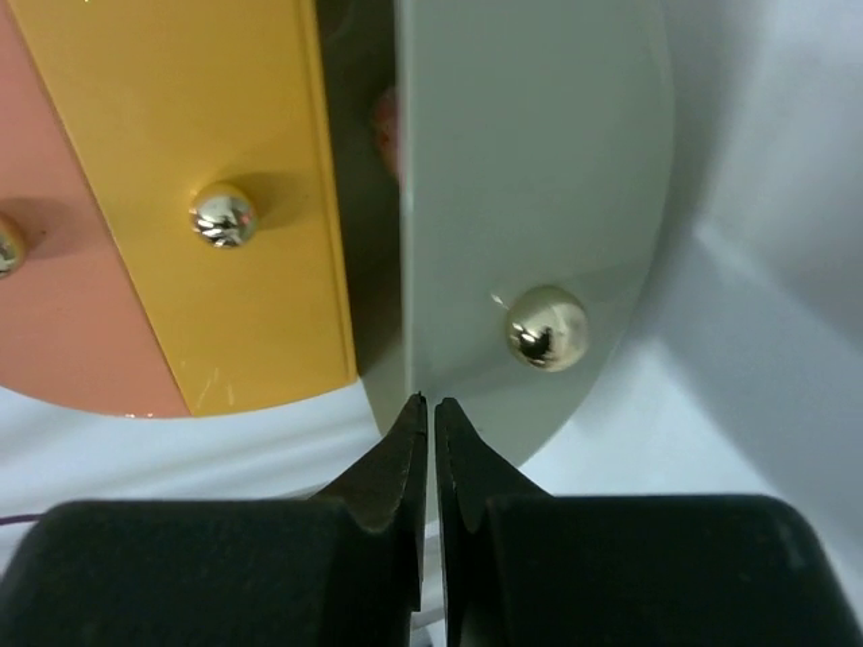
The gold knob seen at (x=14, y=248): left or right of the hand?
Left
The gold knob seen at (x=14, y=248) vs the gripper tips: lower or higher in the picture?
Higher
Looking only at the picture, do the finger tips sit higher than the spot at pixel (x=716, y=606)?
Yes
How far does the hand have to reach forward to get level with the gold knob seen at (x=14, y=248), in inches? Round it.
2 inches
